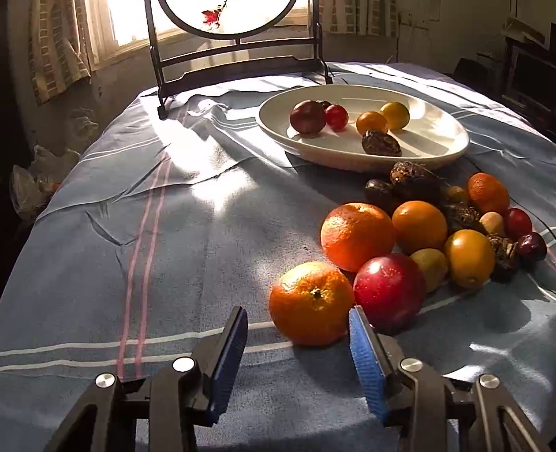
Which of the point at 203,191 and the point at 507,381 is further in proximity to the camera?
the point at 203,191

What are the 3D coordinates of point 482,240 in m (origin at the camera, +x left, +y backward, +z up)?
(-0.125, -0.132, -0.006)

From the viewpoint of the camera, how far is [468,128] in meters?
0.349

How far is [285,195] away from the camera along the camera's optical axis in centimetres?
22.3

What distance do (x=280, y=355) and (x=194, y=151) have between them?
258mm

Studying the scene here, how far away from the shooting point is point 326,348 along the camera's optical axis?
0.420 feet

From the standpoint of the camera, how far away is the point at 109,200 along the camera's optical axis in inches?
10.08

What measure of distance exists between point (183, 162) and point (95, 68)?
1.199m

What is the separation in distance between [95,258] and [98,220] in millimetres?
56

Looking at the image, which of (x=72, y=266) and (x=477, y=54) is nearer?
(x=72, y=266)

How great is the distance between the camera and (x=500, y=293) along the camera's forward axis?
133 millimetres

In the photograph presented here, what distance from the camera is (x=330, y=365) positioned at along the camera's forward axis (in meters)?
0.120

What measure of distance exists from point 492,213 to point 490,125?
1.122ft

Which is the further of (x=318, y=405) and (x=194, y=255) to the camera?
(x=194, y=255)

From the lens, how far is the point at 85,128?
912 millimetres

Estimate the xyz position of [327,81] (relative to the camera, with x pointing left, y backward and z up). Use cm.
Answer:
(-9.9, -50.8, 30.7)

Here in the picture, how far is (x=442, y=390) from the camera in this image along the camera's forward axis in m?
0.055
